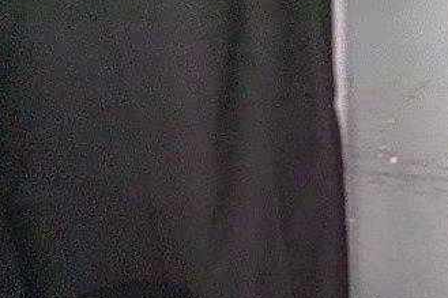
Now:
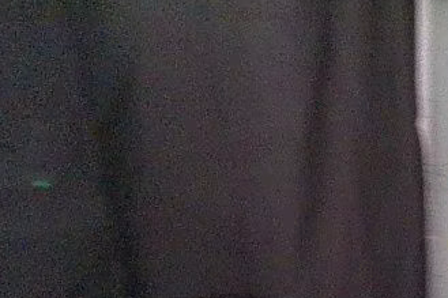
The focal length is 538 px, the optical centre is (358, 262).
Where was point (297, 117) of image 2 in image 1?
[207, 95]
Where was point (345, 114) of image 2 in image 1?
[258, 93]
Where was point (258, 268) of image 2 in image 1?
[169, 254]
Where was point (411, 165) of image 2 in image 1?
[328, 146]
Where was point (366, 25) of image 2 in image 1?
out of view
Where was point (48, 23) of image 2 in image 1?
out of view
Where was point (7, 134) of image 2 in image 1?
out of view
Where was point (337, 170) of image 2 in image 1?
[251, 151]
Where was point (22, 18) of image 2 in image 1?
out of view
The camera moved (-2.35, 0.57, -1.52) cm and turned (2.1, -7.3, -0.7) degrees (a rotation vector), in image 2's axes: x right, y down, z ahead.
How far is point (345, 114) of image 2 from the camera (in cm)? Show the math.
Match in image 1: (258, 93)
Lens distortion: small
Without the rotation = (258, 93) rotated by (-2.1, 7.3, 0.7) degrees = (330, 116)
Parallax in x = 330 - 345 = -15 px
Pixels from centre = 330 - 358 = -28 px
Depth = (focal length * move right - pixels from centre * move ahead) / parallax = (538 * (-2.35) - (-28) * (-1.52)) / (-15) = (-1264.3 - 42.56) / (-15) = -1306.86 / (-15) = 87.1 cm
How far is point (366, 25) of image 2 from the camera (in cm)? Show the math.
Match in image 1: out of view, so can't triangulate
Depth ≈ 83.3 cm
